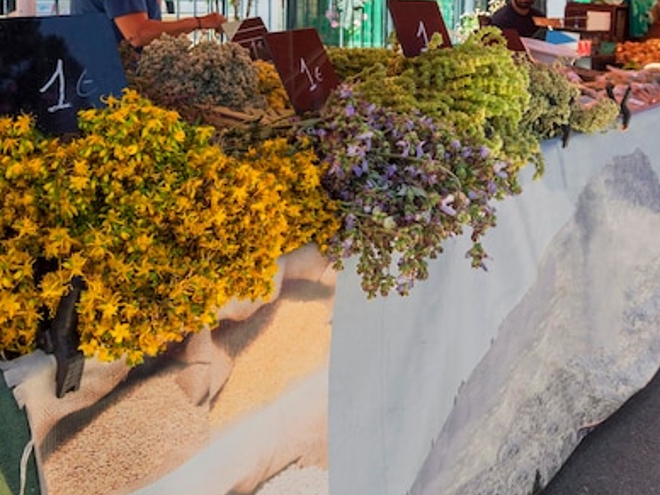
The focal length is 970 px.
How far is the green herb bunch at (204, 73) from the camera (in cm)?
228.7
